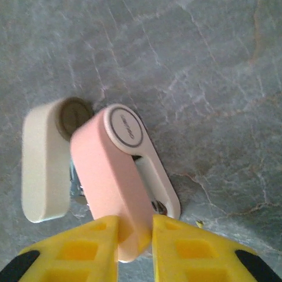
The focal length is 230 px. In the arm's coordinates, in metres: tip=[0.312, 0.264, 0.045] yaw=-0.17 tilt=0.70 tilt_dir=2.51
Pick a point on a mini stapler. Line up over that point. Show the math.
Mini stapler: at (111, 177)
Spot straight below the gripper: (137, 225)
Gap right in the picture: about -0.009 m
Gap up in the picture: about 0.020 m
Picture right, in the arm's axes = (cos(yaw), sin(yaw)) = (cos(-0.17), sin(-0.17)) = (0.986, -0.169)
Picture up, in the arm's axes = (-sin(yaw), cos(yaw)) = (0.169, 0.986)
Move = gap right * picture right + gap up * picture up = -0.009 * (0.986, -0.169) + 0.020 * (0.169, 0.986) = (-0.005, 0.021) m
New position = tip + move = (0.312, 0.264) + (-0.005, 0.021) = (0.307, 0.285) m
Length of the move = sqrt((-0.005)^2 + 0.021^2) = 0.022 m
Lined up already (within 0.02 m)? 0.022 >= 0.02, so no
